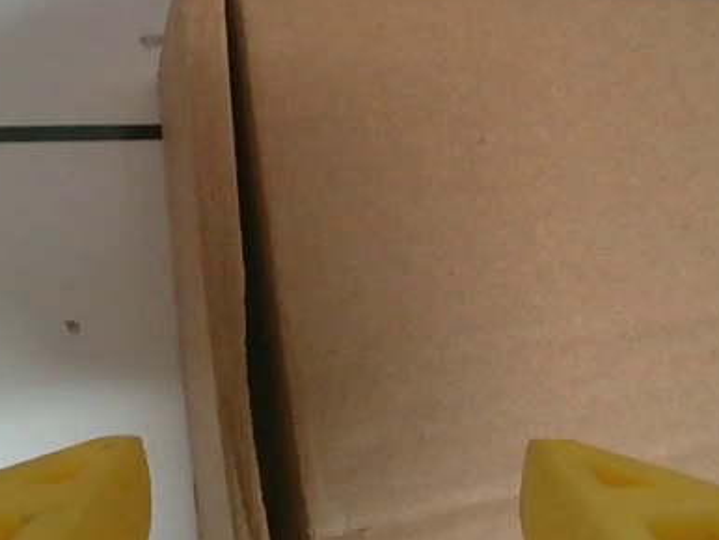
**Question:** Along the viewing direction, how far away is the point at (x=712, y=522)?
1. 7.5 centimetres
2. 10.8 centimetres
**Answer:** 1

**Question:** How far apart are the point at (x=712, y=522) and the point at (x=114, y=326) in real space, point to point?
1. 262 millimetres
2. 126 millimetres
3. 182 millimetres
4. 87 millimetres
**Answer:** 2

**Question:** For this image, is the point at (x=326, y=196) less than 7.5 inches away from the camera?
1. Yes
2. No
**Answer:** 1

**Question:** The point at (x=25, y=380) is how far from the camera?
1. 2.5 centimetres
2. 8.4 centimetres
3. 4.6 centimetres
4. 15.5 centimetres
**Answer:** 4

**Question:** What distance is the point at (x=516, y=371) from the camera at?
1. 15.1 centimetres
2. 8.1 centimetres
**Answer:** 1

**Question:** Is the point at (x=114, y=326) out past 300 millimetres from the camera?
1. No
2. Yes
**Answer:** 1

